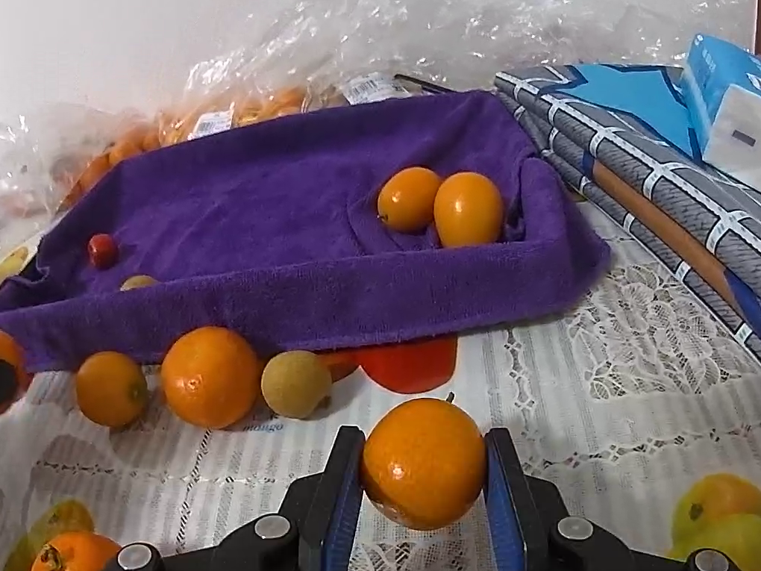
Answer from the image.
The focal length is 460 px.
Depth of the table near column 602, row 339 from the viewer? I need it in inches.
6.9 in.

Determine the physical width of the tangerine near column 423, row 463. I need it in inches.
1.2 in.

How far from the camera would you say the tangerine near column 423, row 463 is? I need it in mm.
100 mm.

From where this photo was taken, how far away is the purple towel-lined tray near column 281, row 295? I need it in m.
0.170 m.

